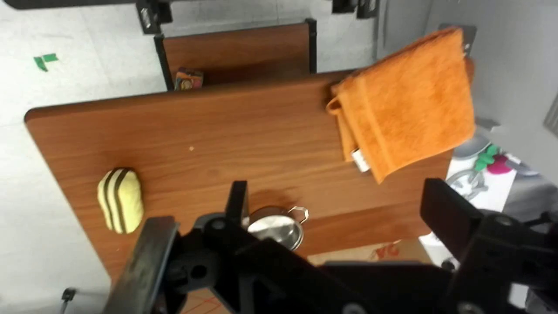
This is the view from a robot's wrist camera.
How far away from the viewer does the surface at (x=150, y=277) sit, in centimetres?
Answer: 8.8cm
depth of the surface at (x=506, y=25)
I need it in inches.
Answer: 21.9in
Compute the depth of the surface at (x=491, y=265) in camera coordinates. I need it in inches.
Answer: 3.4in
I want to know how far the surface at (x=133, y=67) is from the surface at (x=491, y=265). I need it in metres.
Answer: 1.183m
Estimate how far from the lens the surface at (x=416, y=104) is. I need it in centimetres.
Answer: 41.8cm
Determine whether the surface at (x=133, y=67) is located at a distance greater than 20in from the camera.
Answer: Yes
